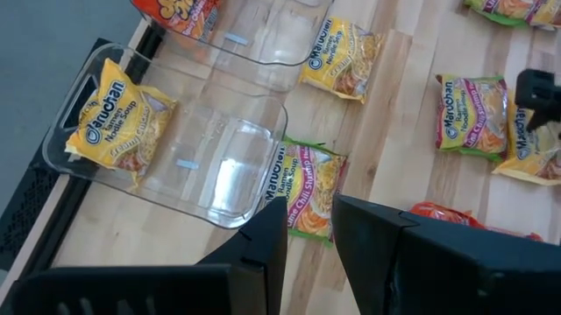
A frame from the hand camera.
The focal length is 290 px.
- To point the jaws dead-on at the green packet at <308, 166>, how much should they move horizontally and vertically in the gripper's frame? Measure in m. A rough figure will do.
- 0.03 metres to the right, 0.09 metres down
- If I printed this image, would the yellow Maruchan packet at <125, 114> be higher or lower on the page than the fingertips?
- higher
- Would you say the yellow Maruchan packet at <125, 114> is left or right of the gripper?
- left
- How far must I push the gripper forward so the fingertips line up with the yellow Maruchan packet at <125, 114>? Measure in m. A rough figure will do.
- 0.26 metres
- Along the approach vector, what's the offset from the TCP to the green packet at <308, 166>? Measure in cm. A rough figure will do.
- 29 centimetres
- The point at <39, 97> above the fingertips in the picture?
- yes
